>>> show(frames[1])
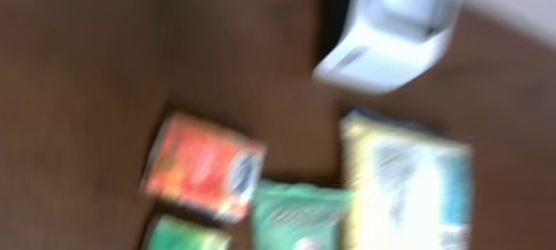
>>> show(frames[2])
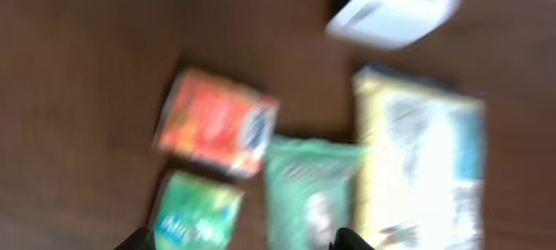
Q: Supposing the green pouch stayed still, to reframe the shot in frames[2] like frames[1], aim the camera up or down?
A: up
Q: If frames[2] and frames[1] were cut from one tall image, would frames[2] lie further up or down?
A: down
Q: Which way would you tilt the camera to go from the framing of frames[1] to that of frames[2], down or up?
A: down
